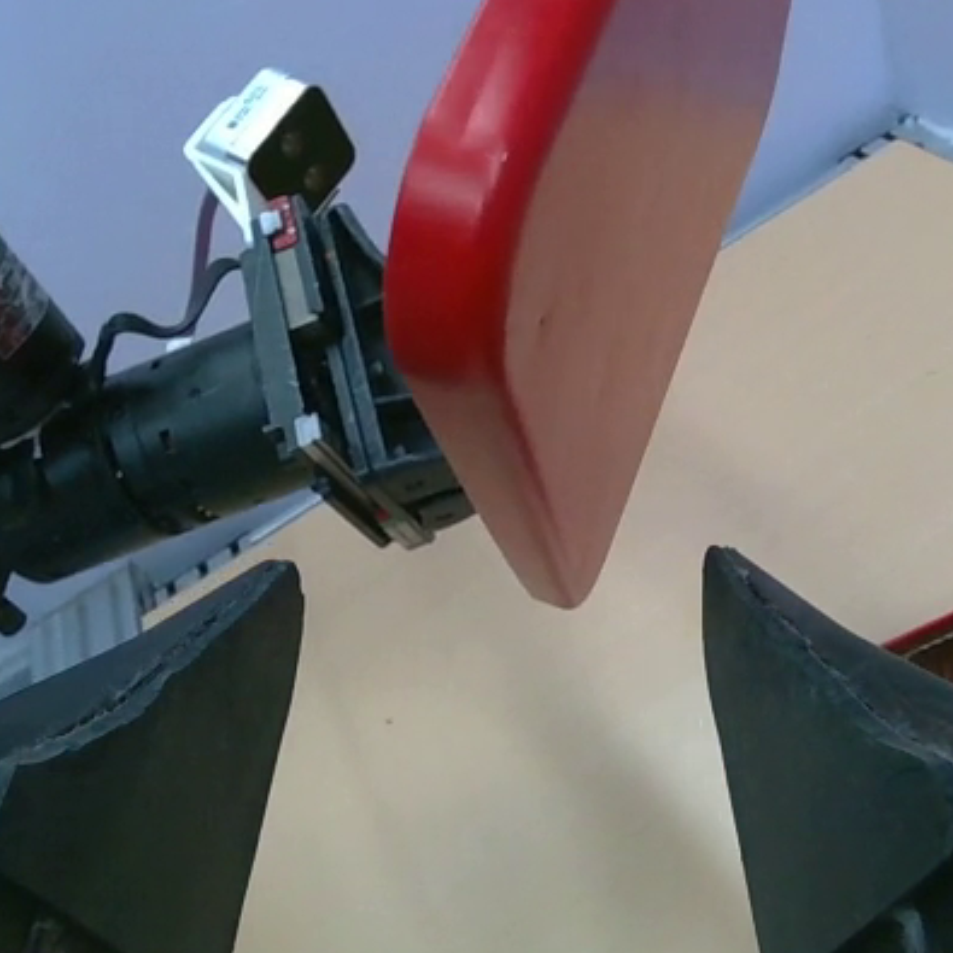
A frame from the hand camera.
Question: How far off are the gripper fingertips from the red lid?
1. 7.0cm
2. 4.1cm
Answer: 1

